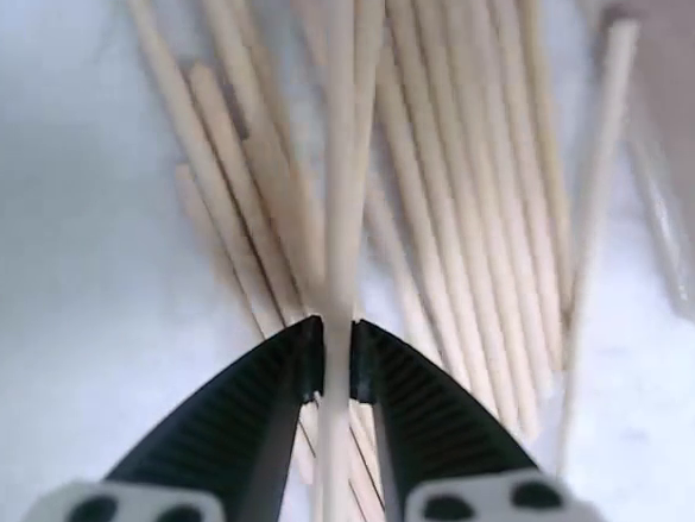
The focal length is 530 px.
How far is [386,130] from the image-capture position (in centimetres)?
13.5

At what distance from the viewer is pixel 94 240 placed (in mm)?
132

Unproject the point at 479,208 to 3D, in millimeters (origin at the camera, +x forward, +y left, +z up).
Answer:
(148, -37, 15)

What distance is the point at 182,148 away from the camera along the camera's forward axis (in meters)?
0.130

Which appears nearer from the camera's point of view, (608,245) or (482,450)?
(482,450)

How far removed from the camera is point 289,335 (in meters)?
0.125

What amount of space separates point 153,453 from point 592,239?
12.5 centimetres

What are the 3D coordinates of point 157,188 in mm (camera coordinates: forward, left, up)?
(132, 46, 18)

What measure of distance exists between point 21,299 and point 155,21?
74 mm

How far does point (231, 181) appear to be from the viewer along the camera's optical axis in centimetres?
13.3

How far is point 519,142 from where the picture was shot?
14.4 cm

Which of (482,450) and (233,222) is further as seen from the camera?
(233,222)

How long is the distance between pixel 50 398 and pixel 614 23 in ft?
0.580

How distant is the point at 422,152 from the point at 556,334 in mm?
69

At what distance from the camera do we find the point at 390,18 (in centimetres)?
12.9

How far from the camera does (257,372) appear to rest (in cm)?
11.1

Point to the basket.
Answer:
[680,149]

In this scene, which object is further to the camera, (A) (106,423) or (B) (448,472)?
(A) (106,423)
